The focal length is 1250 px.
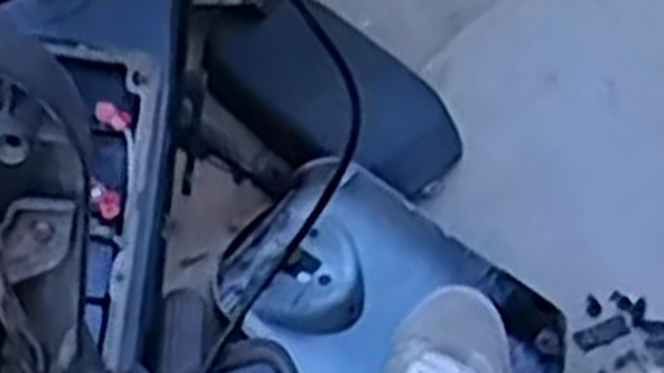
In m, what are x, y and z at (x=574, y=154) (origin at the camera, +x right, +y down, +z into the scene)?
(0.256, -0.033, 1.328)

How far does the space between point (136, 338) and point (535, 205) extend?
589 millimetres

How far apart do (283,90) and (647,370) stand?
459 mm

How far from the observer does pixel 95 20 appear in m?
0.967

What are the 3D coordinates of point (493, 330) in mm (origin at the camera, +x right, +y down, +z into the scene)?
(121, 108, 937)

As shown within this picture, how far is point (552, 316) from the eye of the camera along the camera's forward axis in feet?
3.590

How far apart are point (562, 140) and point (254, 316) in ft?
1.423

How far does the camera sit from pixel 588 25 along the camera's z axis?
4.491 feet

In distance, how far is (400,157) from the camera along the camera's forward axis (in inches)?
49.34

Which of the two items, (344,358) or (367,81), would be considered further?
(367,81)

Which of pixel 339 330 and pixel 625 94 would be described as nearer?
pixel 339 330

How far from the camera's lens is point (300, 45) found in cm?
128.6

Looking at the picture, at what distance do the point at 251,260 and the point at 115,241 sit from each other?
22.0 centimetres

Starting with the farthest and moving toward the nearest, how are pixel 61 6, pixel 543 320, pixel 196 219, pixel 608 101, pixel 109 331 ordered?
pixel 608 101 > pixel 196 219 > pixel 543 320 > pixel 61 6 > pixel 109 331

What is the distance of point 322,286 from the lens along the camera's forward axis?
43.34 inches

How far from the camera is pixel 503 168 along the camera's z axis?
1.325 meters

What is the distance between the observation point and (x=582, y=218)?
4.280 ft

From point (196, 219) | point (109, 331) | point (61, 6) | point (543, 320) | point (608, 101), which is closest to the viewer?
point (109, 331)

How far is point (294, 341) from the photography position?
1096 mm

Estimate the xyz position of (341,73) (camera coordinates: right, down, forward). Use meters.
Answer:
(0.009, -0.114, 1.273)

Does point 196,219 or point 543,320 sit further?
point 196,219

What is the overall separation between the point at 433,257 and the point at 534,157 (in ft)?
0.874

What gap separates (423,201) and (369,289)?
16.3cm
